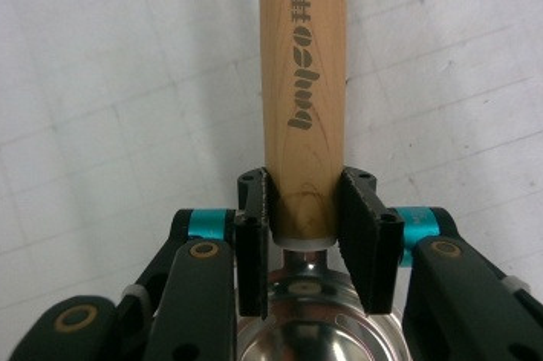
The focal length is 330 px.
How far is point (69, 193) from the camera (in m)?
0.121
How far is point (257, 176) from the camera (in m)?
0.086
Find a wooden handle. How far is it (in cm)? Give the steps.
Location: (302, 23)
Endpoints: (265, 125), (343, 125)
Size in pixels = 343 − 265 = 78 px
True size ≈ 1.9 cm
Depth = focal length × true size / size in pixels = 330 × 1.9 / 78 = 8.0 cm
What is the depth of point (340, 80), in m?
0.081
